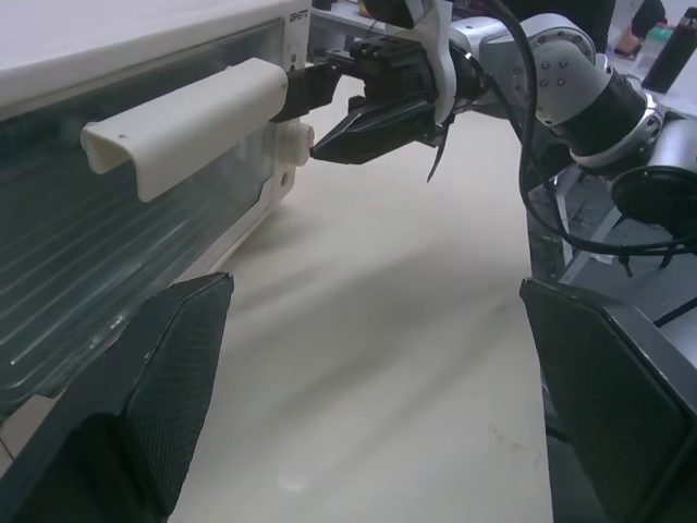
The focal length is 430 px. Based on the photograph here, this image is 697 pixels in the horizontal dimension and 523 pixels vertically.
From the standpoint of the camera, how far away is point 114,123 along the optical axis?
154 millimetres

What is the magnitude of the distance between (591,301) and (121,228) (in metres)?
0.218

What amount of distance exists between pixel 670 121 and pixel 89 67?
14.37 inches

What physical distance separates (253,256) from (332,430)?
16.8 centimetres

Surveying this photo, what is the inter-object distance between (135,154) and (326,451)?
0.191m

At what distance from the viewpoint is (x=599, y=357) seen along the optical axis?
0.071 meters

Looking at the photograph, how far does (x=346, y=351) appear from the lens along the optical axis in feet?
1.014

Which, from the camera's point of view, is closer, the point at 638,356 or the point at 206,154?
the point at 638,356

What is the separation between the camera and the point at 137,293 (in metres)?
0.245

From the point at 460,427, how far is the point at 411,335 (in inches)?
3.06

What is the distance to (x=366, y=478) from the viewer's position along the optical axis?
243 mm

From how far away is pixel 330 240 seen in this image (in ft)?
1.320

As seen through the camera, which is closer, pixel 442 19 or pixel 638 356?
pixel 638 356

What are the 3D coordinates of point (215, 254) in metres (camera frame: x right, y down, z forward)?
(-0.093, -0.006, 0.301)

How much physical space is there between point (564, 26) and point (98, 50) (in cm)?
27.2

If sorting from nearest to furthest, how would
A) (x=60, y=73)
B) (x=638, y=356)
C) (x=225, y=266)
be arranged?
(x=638, y=356)
(x=60, y=73)
(x=225, y=266)

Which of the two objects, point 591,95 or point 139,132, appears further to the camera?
point 591,95

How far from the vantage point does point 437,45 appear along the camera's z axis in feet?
0.801

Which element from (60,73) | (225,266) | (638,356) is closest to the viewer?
(638,356)

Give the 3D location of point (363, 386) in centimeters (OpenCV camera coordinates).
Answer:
(1.0, 8.3, 28.9)

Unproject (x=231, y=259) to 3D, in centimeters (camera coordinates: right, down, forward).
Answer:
(-9.8, -0.3, 36.0)

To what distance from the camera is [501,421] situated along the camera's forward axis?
285 millimetres

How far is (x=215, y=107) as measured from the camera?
180 mm
